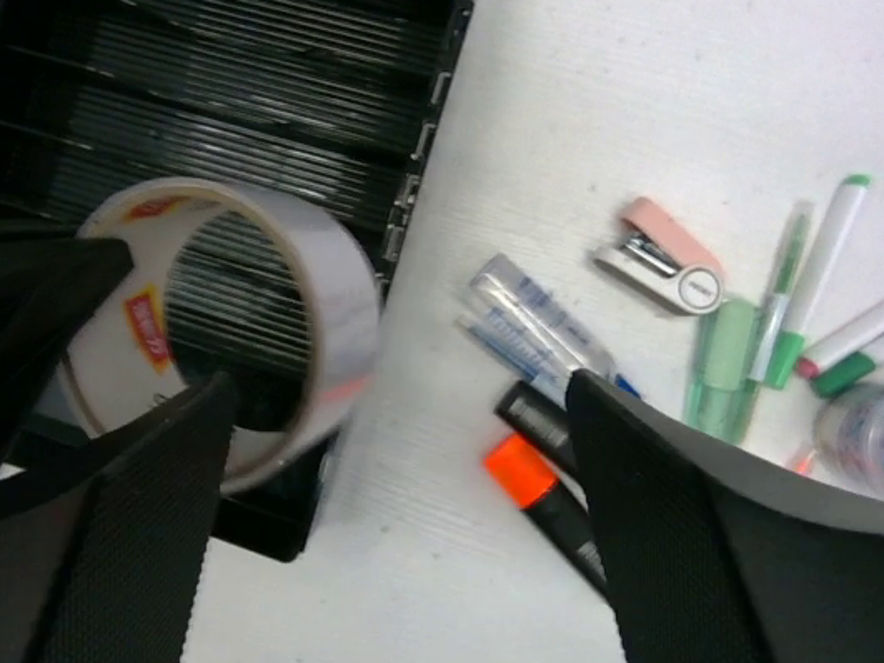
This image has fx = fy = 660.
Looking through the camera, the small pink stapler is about 13 inches away.
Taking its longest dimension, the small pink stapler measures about 2 inches.
